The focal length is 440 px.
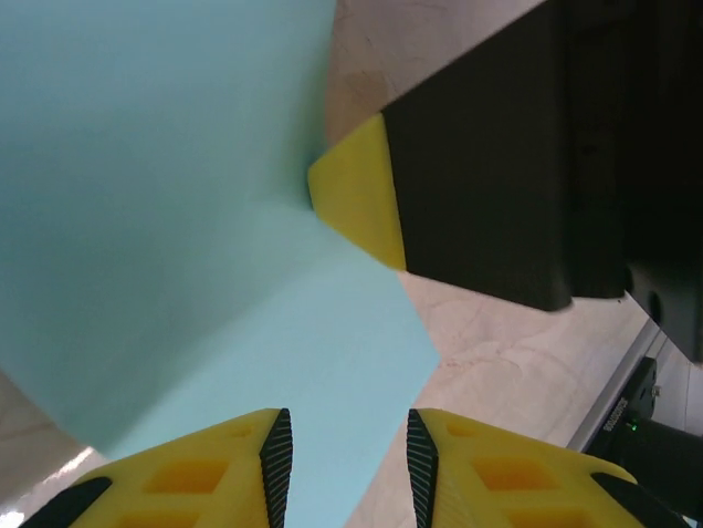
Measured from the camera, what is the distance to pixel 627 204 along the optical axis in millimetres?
84

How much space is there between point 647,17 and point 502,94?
2.6 centimetres

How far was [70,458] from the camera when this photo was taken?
0.091m

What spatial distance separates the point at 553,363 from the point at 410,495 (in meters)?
0.139

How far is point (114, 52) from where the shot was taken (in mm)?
86

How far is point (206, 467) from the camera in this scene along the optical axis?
68 mm

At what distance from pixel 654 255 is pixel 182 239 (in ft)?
0.326

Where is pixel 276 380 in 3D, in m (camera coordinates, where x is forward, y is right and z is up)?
(0.126, -0.022, -0.034)

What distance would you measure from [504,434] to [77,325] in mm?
86

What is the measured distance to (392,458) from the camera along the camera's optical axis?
16.9cm

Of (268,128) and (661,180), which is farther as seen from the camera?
(268,128)

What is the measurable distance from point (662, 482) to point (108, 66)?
429 millimetres

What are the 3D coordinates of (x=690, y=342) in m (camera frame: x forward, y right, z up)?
(0.074, 0.058, -0.013)

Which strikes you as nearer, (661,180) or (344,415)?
(661,180)

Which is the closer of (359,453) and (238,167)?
(238,167)

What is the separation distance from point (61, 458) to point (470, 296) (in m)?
0.156

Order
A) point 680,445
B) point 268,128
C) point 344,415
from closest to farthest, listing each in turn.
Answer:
point 268,128
point 344,415
point 680,445

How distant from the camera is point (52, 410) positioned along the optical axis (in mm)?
88

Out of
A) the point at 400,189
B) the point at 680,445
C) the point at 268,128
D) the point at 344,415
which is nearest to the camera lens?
the point at 400,189

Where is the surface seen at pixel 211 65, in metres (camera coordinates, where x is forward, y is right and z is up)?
(0.100, -0.033, 0.046)

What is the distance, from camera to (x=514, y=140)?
3.13 inches

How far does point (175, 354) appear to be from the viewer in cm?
10.4

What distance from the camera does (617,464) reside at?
352 mm
